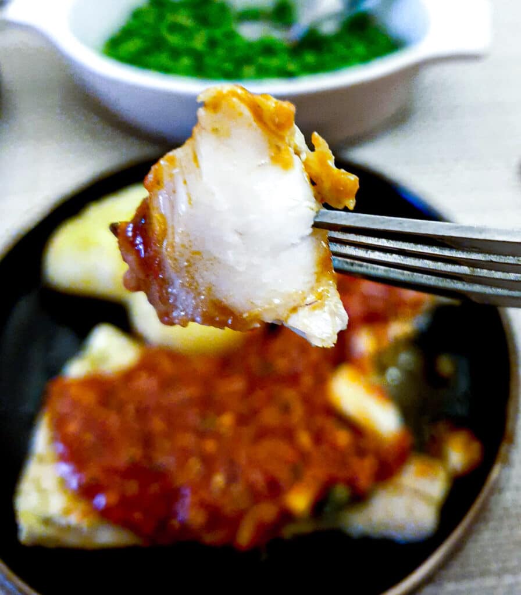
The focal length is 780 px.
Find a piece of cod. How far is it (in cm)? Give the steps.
Position in the image: (92, 529)
Endpoints: (26, 463), (446, 493)
Span in the image = sqrt((446 - 26)**2 + (493 - 463)**2) = 421 px
Real span ~ 14.0 cm
Depth = focal length * real span / span in the image = 780 * 14.0 / 421 = 25.9 cm
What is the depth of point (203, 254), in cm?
19.9
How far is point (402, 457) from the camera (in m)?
0.267
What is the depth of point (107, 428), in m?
0.269
